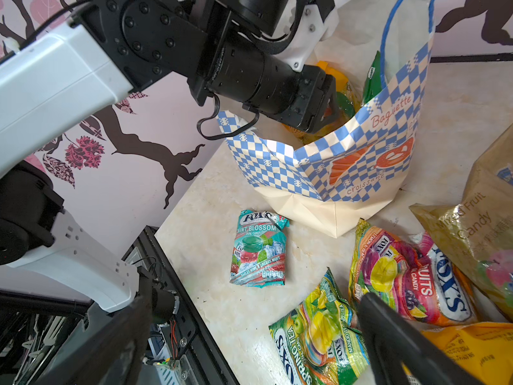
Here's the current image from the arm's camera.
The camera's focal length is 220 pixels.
[request] If someone wrongly assumed the green packet at (315, 334) and the yellow packet at (507, 353) were equally far from the camera, would they overestimate or underestimate how big the yellow packet at (507, 353) is compared with the green packet at (315, 334)?
[reply] Overestimate.
[request] Would pulling the yellow packet at (507, 353) toward the green packet at (315, 334) mean dragging it to the right in the image?
[reply] No.
[request] Sorting detections by x ascending, would the yellow packet at (507, 353) come before or after an object sitting exactly at the image centre?
[reply] After.
